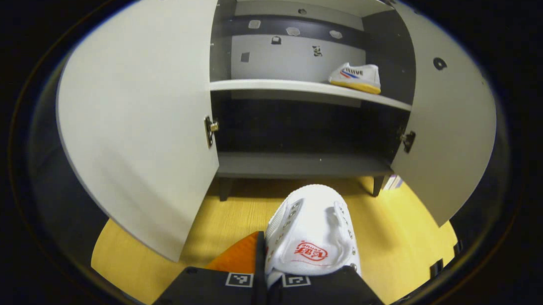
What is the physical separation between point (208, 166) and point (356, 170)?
1.092ft

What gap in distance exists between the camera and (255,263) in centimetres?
7.8

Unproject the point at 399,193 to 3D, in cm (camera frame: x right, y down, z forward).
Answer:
(46.5, 16.0, 41.8)

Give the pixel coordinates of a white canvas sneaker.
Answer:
[314, 230]

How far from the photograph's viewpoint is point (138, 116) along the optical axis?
0.103 metres

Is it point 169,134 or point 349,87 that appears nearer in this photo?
point 169,134

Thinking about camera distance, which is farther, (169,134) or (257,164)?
(257,164)

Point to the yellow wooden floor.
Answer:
[396, 235]

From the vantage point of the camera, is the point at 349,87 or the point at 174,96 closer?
the point at 174,96

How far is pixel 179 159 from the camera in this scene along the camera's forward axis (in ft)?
0.605

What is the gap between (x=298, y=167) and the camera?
14.38 inches

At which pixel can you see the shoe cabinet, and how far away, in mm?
(297, 166), 369 mm

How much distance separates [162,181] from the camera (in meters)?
0.146

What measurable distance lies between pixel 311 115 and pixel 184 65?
1.565ft

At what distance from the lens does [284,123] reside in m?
0.568

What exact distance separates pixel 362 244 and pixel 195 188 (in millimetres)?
386

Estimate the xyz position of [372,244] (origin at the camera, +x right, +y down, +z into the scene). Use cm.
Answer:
(24.8, 24.9, 26.2)

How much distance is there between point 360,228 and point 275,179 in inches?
12.23

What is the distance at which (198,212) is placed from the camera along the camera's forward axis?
36.8 cm

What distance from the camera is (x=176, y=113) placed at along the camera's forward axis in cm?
16.8
